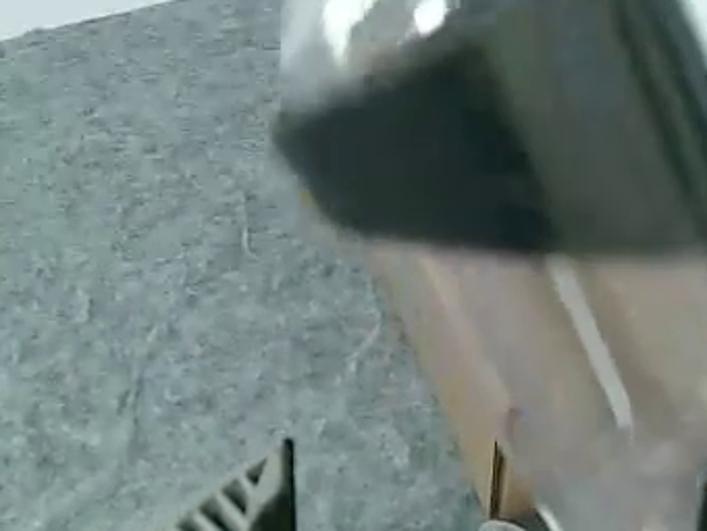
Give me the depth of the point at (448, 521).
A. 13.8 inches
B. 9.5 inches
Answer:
B
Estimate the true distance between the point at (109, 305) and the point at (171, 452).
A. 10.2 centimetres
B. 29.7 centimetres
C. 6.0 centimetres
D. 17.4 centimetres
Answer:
C
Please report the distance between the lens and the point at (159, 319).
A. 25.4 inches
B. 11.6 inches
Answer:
B
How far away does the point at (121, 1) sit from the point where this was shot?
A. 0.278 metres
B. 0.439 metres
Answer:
B
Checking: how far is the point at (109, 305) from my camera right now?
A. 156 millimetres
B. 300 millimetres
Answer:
B
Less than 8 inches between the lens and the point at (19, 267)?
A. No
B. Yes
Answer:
A
